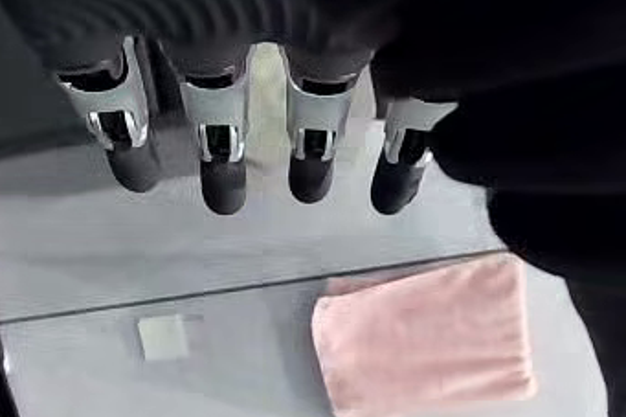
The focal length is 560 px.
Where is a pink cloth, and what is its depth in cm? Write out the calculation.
Pixel: (424, 342)
Opposite edges: (320, 360), (525, 329)
Size in the image = sqrt((525 - 320)^2 + (360 - 329)^2) = 207 px
Real size ≈ 34.5 cm
Distance = focal length * real size / size in the image = 560 * 34.5 / 207 = 93.3 cm
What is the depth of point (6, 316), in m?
1.016
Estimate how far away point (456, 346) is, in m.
0.926
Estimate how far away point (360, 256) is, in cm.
96.6
